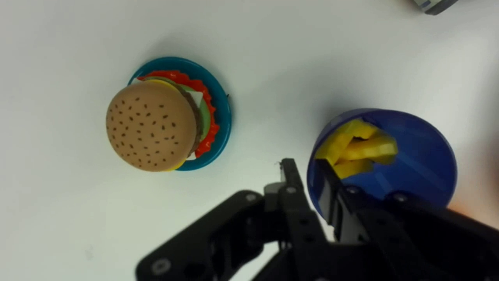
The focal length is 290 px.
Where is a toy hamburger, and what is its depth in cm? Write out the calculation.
Location: (161, 127)
Endpoints: (109, 140), (211, 102)
Size in the image = √((211 − 109)² + (140 − 102)²) = 109 px
True size ≈ 7.8 cm
Depth = focal length × true size ÷ size in the image = 290 × 7.8 ÷ 109 = 20.8 cm
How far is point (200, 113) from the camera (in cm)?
21.5
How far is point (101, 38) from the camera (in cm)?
24.9
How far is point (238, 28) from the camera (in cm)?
22.6
